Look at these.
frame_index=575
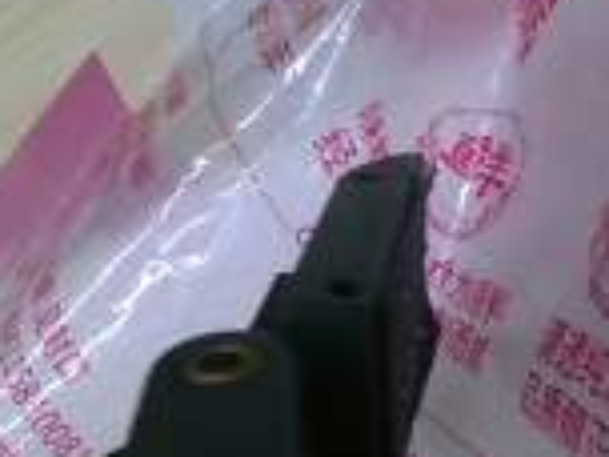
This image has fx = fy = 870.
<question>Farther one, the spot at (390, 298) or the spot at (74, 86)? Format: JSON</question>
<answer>{"answer": "spot at (74, 86)"}</answer>
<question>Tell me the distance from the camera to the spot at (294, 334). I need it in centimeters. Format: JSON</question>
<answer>{"answer_cm": 7.7}</answer>
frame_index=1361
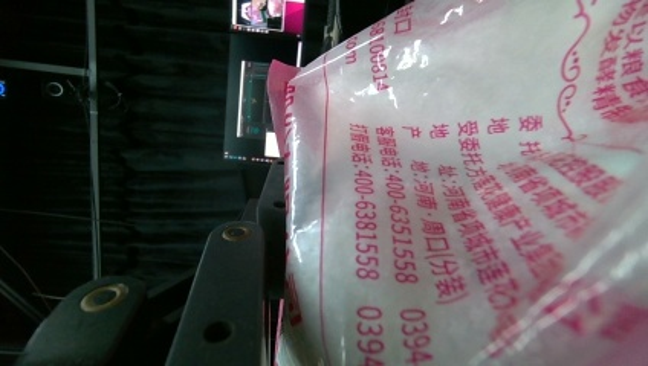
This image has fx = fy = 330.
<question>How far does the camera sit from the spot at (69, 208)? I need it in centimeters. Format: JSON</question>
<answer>{"answer_cm": 269.9}</answer>
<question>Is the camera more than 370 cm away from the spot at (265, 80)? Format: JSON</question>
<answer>{"answer": false}</answer>
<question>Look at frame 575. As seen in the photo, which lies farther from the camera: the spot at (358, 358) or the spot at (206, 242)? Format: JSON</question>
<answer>{"answer": "spot at (206, 242)"}</answer>
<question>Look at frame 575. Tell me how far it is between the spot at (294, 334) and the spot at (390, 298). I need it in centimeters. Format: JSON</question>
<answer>{"answer_cm": 0.9}</answer>
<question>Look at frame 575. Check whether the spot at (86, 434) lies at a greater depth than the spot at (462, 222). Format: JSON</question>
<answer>{"answer": true}</answer>
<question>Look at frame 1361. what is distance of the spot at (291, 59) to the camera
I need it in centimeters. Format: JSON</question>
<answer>{"answer_cm": 194.3}</answer>
